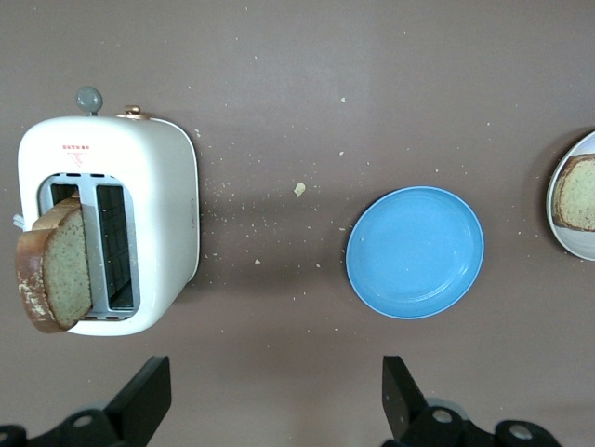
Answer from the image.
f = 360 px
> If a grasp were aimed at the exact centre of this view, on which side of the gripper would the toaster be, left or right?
left
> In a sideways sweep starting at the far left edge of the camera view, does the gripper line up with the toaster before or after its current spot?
before
